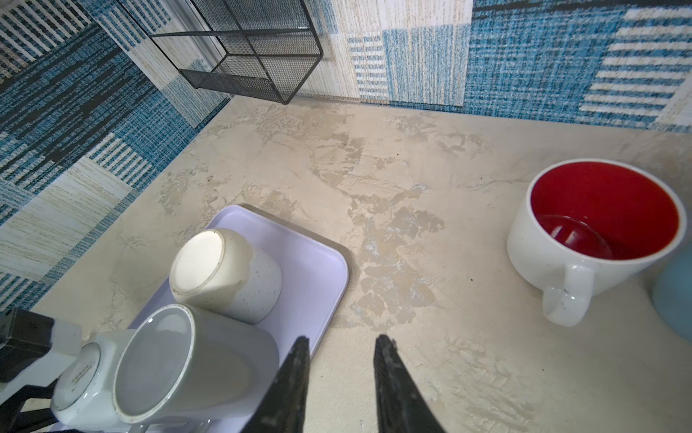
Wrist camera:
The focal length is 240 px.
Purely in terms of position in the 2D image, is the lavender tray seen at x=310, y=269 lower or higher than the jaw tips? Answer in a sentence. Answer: The lavender tray seen at x=310, y=269 is higher in the 2D image.
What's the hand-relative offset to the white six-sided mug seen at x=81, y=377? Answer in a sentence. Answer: Travel 0.212 meters to the left, 0.116 meters down and 0.063 meters forward.
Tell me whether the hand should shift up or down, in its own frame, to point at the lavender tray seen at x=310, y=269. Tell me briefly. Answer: Shift down.
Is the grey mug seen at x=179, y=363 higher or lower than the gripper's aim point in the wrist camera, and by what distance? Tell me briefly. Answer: Moving 0.083 meters down aligns it.
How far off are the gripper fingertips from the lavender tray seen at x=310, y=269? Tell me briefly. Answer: roughly 0.222 meters
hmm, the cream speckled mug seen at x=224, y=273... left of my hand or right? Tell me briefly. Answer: The cream speckled mug seen at x=224, y=273? left.
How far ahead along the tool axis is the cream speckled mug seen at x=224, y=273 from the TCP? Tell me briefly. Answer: 0.129 meters or so.
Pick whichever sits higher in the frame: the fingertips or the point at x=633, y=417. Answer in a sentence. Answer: In the frame, the fingertips appear higher than the point at x=633, y=417.
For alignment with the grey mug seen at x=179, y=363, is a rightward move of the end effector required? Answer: no
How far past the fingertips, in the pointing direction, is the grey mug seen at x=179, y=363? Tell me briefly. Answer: Approx. 0.052 meters.
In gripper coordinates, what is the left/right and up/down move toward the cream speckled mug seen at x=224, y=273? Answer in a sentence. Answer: It's 0.113 meters to the left and 0.070 meters down in the gripper's frame.
